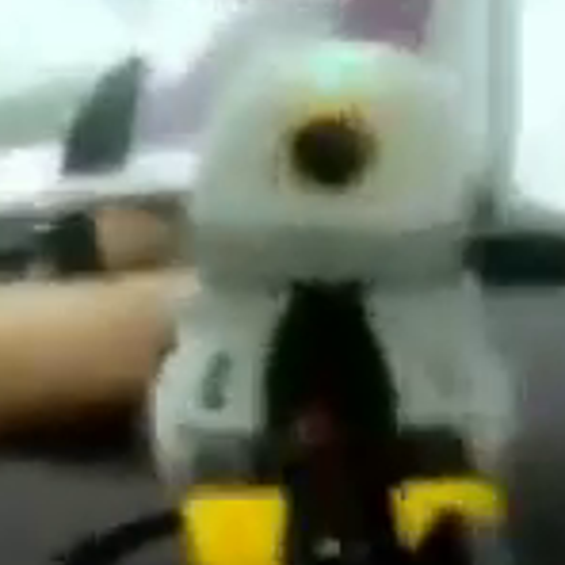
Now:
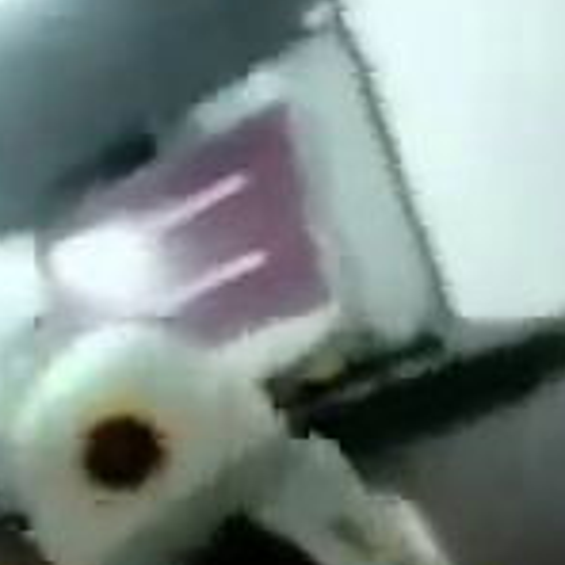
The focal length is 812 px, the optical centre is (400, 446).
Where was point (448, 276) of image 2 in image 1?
[518, 155]
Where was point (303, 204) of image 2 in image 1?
[430, 28]
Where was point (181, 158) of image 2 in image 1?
out of view
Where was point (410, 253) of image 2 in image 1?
[491, 119]
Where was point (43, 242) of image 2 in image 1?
out of view
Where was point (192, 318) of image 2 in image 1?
hidden
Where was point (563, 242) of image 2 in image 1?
out of view
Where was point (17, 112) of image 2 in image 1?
out of view
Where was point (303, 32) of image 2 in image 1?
out of view
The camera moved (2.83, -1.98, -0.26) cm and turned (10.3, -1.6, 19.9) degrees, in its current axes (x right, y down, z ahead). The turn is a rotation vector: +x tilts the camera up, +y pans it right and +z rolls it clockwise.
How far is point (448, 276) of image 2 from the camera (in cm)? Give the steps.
Match in image 1: (518, 155)
Lens distortion: too large to triangulate
Depth: about 222.3 cm
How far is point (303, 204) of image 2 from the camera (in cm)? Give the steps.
Match in image 1: (430, 28)
Lens distortion: too large to triangulate
Depth: about 77.3 cm
